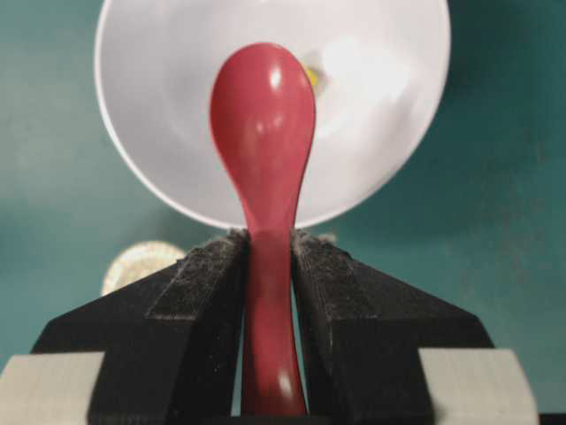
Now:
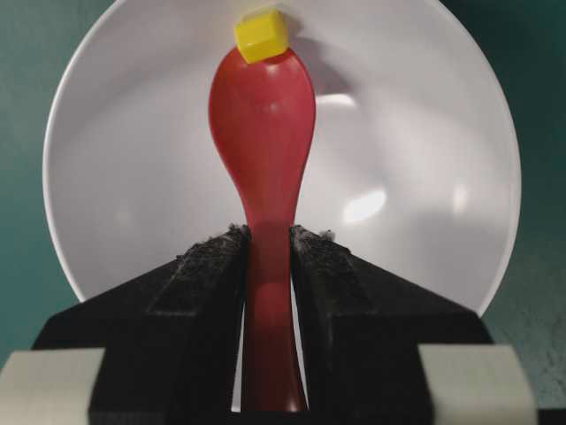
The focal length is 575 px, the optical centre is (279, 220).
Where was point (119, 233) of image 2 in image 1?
[147, 83]
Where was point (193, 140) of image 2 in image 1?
[213, 29]
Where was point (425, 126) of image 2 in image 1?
[398, 14]
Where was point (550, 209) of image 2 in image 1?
[511, 106]
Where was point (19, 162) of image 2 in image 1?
[76, 65]
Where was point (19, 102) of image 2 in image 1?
[82, 17]
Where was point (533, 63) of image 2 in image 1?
out of view
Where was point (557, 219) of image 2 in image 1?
[518, 114]
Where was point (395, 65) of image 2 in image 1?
out of view
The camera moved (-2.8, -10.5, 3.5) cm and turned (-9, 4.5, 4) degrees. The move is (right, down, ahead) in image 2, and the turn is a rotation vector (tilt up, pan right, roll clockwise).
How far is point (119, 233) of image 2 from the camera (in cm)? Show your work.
Match in image 1: (147, 83)
Lens distortion: small
Without the rotation = (147, 83) rotated by (9, -4.5, -4) degrees = (77, -9)
Shift in y = -9 − 233 = -242 px
Pixels from centre = -9 − 220 = -229 px
Depth = (focal length × move down − pixels from centre × move ahead) / shift = (575 × (-10.5) − (-229) × 3.5) / (-242) = (-6037.5 − (-801.5)) / (-242) = -5236 / (-242) = 21.6 cm
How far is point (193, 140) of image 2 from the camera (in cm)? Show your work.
Match in image 1: (213, 29)
Lens distortion: small
Without the rotation = (213, 29) rotated by (9, -4.5, -4) degrees = (143, -74)
Shift in y = -74 − 140 = -214 px
Pixels from centre = -74 − 220 = -294 px
Depth = (focal length × move down − pixels from centre × move ahead) / shift = (575 × (-10.5) − (-294) × 3.5) / (-214) = (-6037.5 − (-1029)) / (-214) = -5008.5 / (-214) = 23.4 cm
